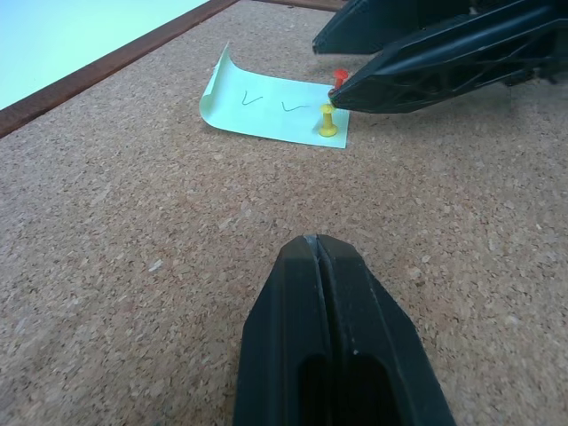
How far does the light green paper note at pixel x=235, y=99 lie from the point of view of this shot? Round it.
7 in
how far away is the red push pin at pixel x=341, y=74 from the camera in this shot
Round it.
6 in
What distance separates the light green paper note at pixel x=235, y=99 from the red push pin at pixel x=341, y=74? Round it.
2 in
